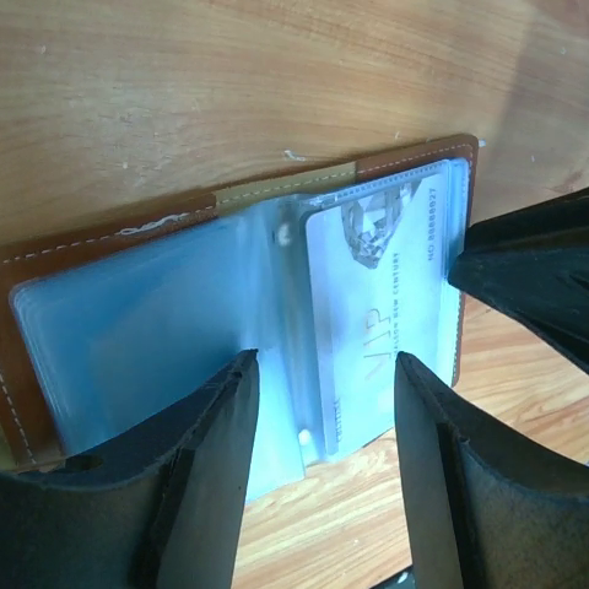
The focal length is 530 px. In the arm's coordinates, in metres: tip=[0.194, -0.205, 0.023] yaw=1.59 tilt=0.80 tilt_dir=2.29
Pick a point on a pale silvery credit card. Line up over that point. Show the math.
Pale silvery credit card: at (374, 238)
Spot straight below the gripper: (305, 350)
Error right in the image ≈ 0.026 m
Error up in the image ≈ 0.030 m
Image right, in the arm's axes = (cos(yaw), sin(yaw)) = (cos(1.59), sin(1.59)) = (-0.019, 1.000)
Image up, in the arm's axes = (-sin(yaw), cos(yaw)) = (-1.000, -0.019)
Move = error right * image right + error up * image up = 0.026 * (-0.019, 1.000) + 0.030 * (-1.000, -0.019) = (-0.030, 0.025) m
Goal = tip + move = (0.194, -0.205) + (-0.030, 0.025) = (0.164, -0.180) m
Distance to move = sqrt((-0.030)^2 + 0.025^2) = 0.039 m
Already lined up (within 0.02 m)? 0.039 >= 0.02, so no
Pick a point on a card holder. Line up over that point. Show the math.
Card holder: at (3, 279)
Spot straight below the gripper: (305, 350)
Error right in the image ≈ -0.070 m
Error up in the image ≈ 0.036 m
Image right, in the arm's axes = (cos(yaw), sin(yaw)) = (cos(1.59), sin(1.59)) = (-0.019, 1.000)
Image up, in the arm's axes = (-sin(yaw), cos(yaw)) = (-1.000, -0.019)
Move = error right * image right + error up * image up = -0.070 * (-0.019, 1.000) + 0.036 * (-1.000, -0.019) = (-0.035, -0.071) m
Goal = tip + move = (0.194, -0.205) + (-0.035, -0.071) = (0.159, -0.276) m
Distance to move = sqrt((-0.035)^2 + (-0.071)^2) = 0.079 m
Already lined up (within 0.02 m)? 0.079 >= 0.02, so no
